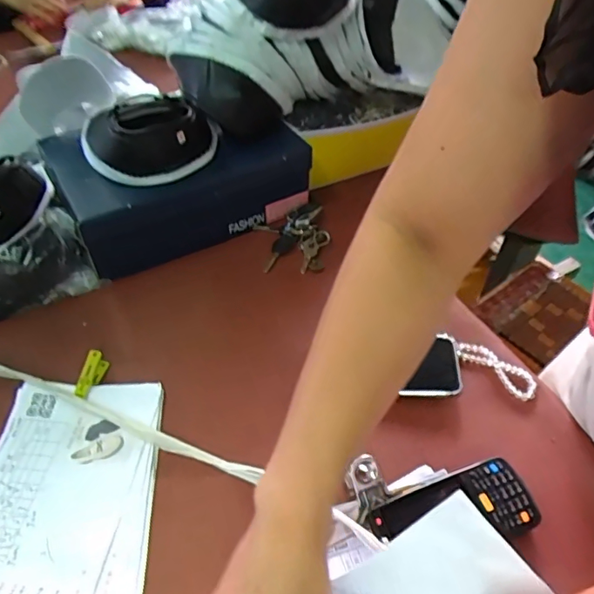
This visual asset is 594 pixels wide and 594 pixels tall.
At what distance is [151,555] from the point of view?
0.448m

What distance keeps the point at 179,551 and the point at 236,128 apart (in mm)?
523

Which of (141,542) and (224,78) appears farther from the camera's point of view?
(224,78)

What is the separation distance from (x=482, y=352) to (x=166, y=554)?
38.4 cm

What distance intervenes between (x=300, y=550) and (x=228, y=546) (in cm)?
14.0

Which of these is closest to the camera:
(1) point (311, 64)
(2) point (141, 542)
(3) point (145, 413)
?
(2) point (141, 542)

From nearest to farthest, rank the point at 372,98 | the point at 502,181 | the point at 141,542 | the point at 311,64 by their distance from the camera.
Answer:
the point at 502,181, the point at 141,542, the point at 311,64, the point at 372,98

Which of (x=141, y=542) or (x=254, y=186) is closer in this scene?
(x=141, y=542)

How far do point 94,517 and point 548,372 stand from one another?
19.97 inches

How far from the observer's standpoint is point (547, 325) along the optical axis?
0.863m

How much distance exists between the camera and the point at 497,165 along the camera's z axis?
0.271 m

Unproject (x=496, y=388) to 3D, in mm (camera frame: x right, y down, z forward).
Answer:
(220, 102, 558)

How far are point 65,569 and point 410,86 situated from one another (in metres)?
0.755

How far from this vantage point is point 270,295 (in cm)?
66.1

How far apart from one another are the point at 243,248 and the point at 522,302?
20.82 inches

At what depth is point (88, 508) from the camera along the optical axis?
47.1cm

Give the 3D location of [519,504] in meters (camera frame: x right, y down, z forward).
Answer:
(0.196, 0.183, 0.444)

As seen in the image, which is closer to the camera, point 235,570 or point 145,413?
point 235,570

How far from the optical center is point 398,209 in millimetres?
327

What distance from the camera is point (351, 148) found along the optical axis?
78.4cm

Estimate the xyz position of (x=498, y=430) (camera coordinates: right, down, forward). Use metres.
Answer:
(0.209, 0.138, 0.522)

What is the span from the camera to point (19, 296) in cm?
62.6

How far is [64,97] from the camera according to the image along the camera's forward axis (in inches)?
30.53
